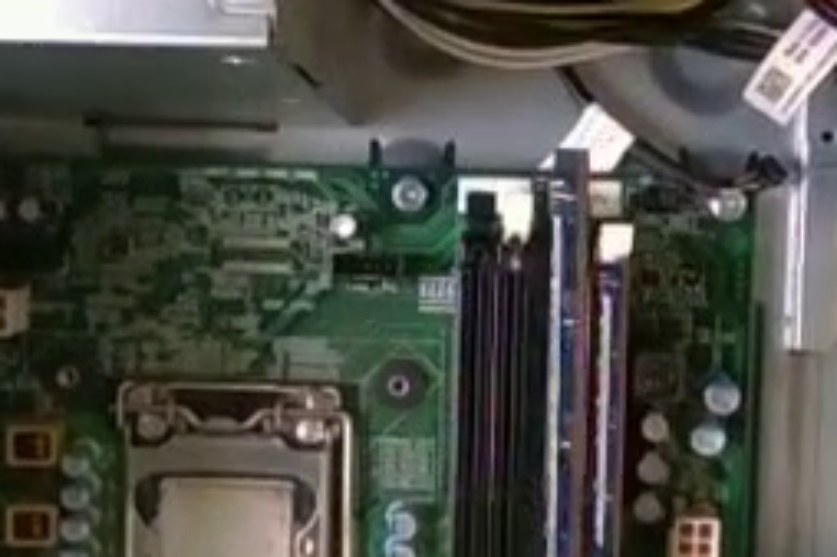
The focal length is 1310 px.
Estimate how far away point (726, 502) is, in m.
0.301
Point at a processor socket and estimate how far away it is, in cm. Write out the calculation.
Location: (242, 469)
Endpoints: (126, 537), (344, 537)
Span in the image = 344 - 126 = 218 px
Real span ≈ 4.9 cm
Depth = focal length * real span / span in the image = 1310 * 4.9 / 218 = 29.4 cm
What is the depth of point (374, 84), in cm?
30.3
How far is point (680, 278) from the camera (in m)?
0.298
